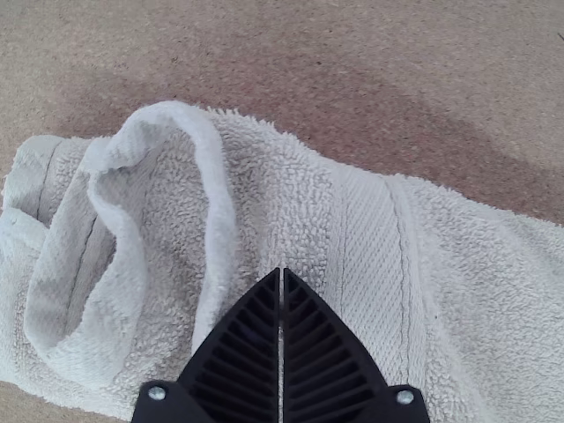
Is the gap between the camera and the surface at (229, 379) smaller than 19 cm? Yes.
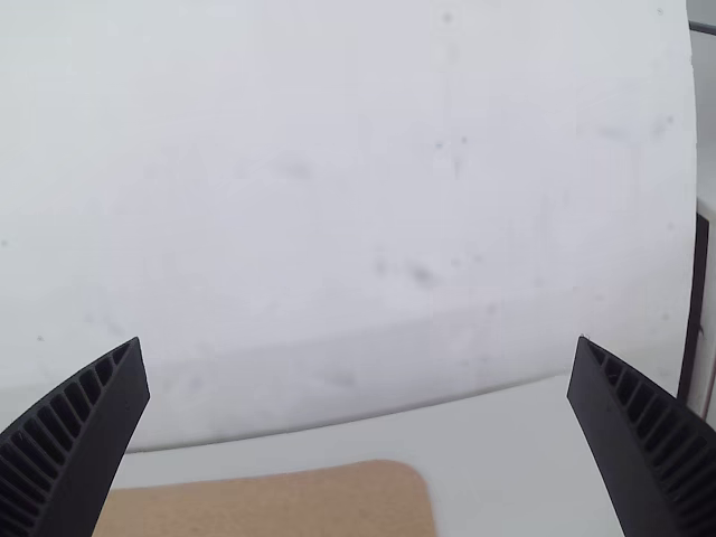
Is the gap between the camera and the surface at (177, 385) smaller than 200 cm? Yes.
